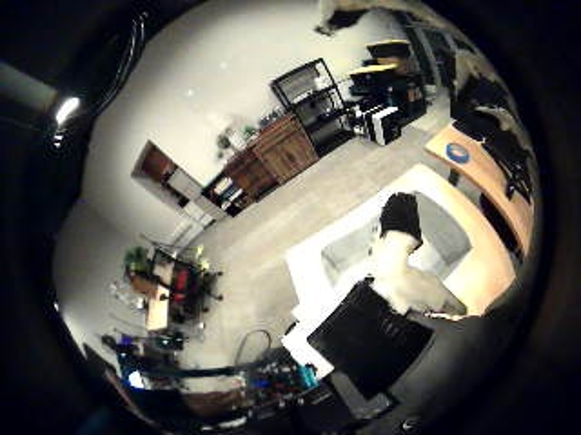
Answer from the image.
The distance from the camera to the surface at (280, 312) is 3.7 ft.
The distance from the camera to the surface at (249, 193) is 7.6 ft.
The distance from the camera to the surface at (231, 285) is 5.4 ft.
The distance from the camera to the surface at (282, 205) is 6.7 ft.
